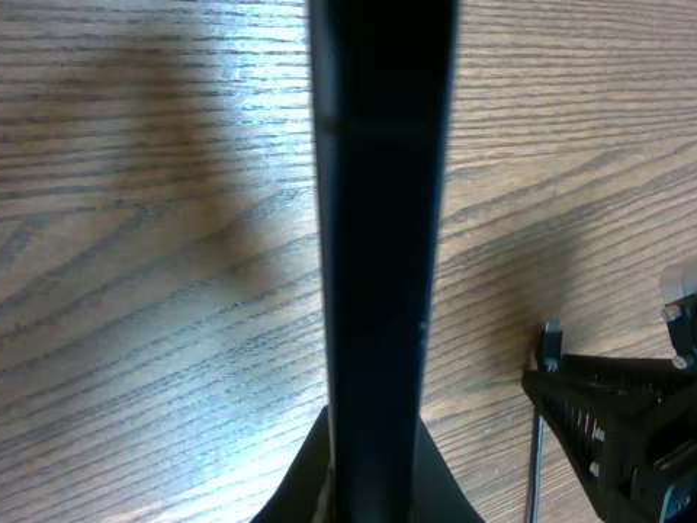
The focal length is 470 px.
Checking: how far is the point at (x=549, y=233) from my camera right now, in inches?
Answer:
9.7 in or so.
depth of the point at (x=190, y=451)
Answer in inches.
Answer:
Looks like 7.7 in.
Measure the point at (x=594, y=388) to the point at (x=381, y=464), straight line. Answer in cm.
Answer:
Estimated: 19.7 cm.
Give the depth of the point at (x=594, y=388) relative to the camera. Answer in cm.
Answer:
Maybe 21.8 cm.
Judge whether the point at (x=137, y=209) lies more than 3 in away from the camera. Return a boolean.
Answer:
true
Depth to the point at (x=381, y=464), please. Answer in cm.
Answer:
That's 6.1 cm.
